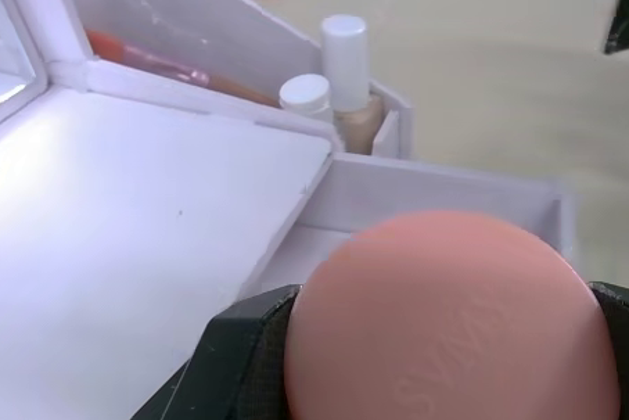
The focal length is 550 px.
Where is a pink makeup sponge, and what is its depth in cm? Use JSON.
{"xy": [452, 370], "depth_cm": 7.9}
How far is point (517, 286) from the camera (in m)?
0.087
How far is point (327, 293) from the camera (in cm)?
8.5
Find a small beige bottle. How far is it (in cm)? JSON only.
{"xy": [359, 114], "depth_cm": 30.1}
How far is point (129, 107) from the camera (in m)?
0.234
